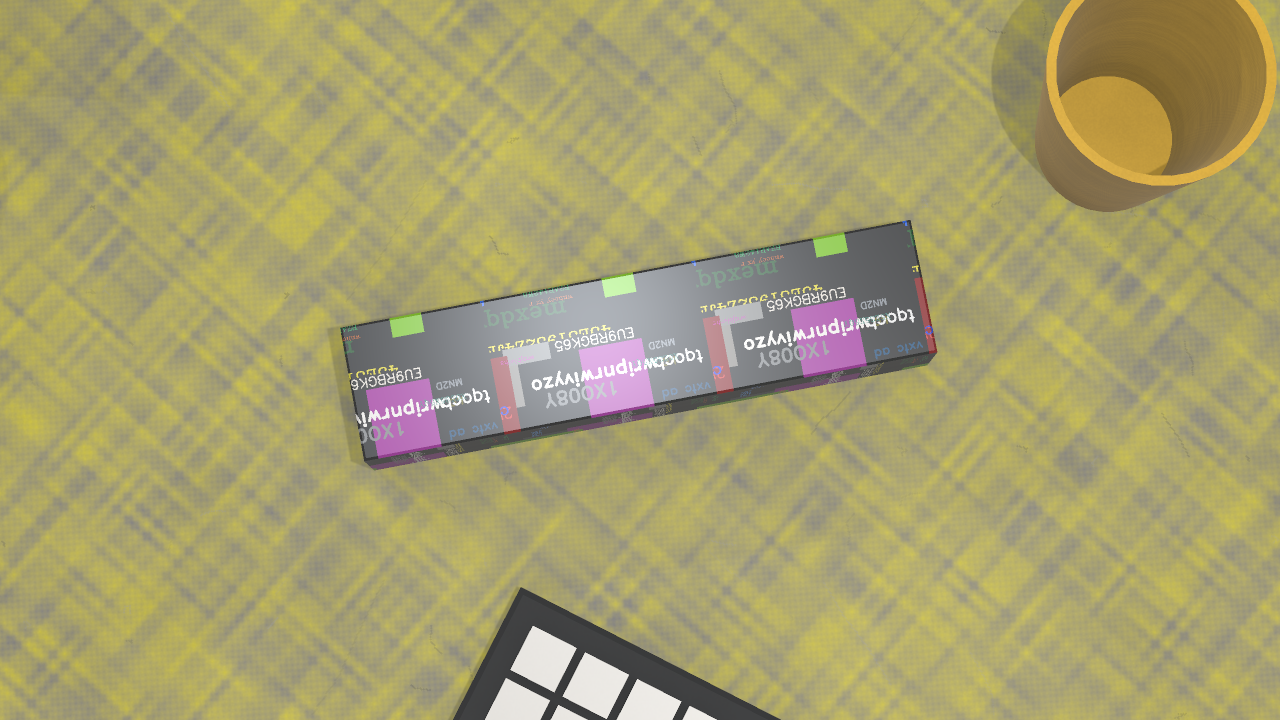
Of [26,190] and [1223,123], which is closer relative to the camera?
[1223,123]

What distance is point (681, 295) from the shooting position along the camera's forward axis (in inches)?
39.50

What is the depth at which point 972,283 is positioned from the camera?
104.3 cm

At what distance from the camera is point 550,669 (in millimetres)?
1012

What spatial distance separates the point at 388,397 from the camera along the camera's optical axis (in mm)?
1000

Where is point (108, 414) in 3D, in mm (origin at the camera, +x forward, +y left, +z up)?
(1039, 177, -18)

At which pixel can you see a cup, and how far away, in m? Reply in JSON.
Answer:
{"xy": [1150, 96], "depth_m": 1.046}

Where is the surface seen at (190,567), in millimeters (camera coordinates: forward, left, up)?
(1033, 149, -69)

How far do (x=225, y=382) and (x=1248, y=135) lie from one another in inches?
13.58

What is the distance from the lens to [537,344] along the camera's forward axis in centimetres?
100.2

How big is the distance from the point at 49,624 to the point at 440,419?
0.151 meters

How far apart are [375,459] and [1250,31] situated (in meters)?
0.304

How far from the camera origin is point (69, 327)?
1042 millimetres

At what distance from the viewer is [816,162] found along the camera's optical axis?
3.437 feet

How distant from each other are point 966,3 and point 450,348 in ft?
0.700

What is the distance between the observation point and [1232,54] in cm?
96.5
